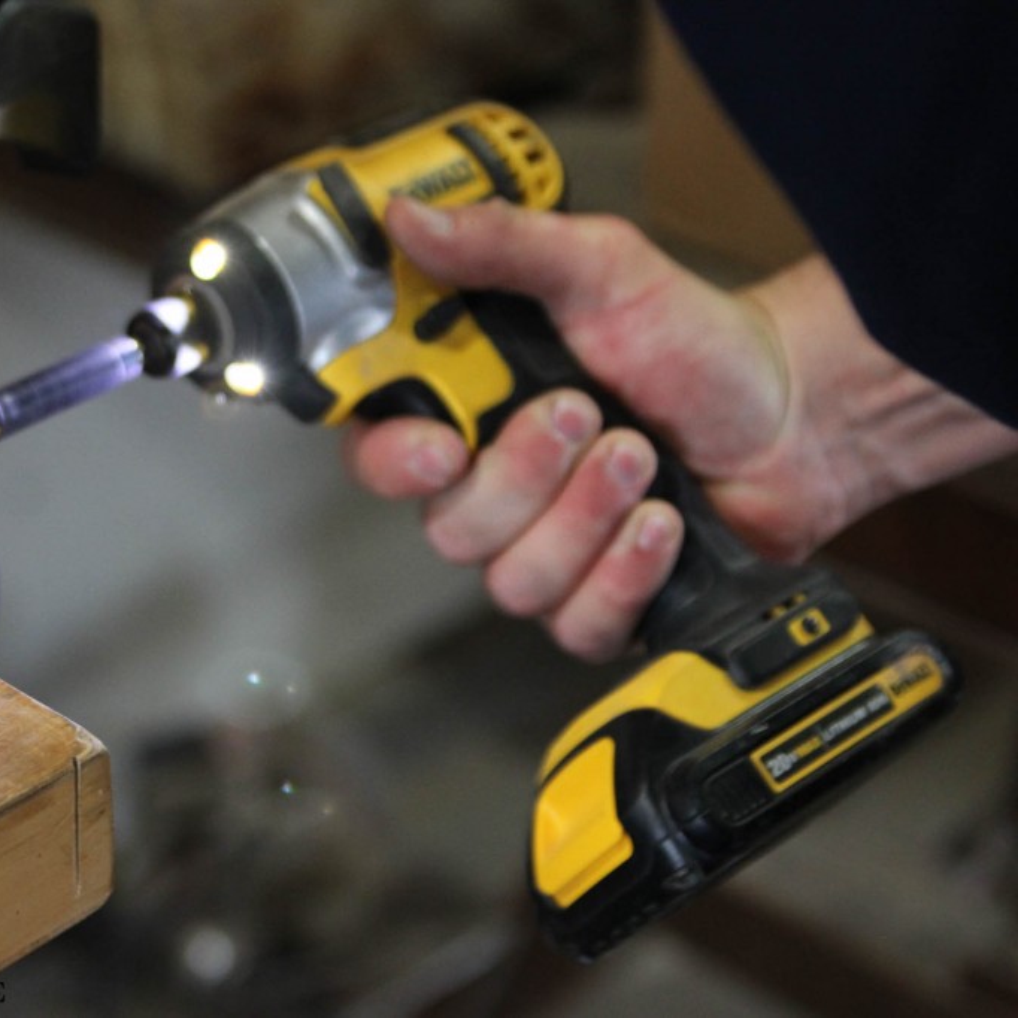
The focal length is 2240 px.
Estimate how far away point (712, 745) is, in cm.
48.9
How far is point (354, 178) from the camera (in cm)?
54.9
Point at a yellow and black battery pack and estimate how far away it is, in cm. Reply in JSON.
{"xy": [711, 773], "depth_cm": 48.2}
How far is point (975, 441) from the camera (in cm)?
63.1
